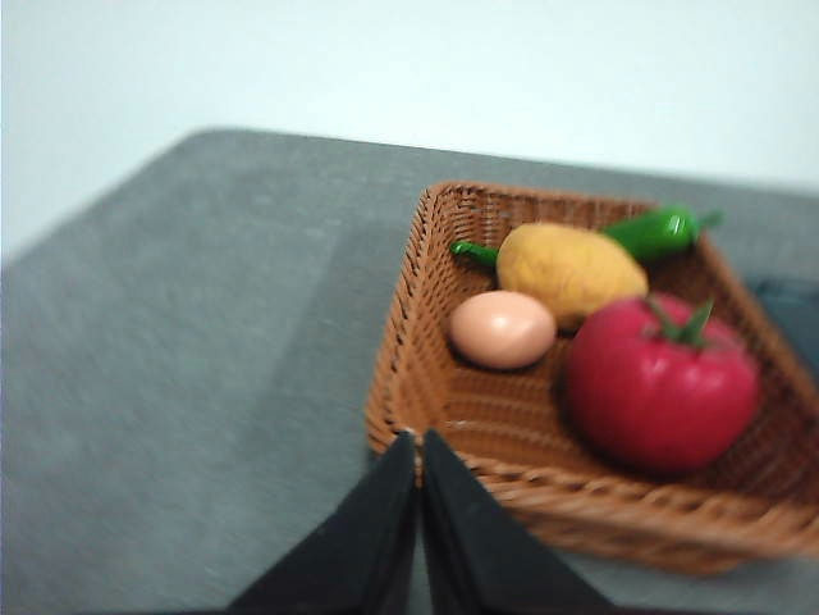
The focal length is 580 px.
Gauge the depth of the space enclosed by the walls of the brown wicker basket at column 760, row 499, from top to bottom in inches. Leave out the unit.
2

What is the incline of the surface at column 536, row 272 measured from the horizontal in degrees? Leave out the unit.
64

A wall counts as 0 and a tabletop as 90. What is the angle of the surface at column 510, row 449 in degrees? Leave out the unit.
88

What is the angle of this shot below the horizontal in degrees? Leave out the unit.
32

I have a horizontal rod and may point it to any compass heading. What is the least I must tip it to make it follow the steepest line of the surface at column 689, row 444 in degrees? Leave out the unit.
86

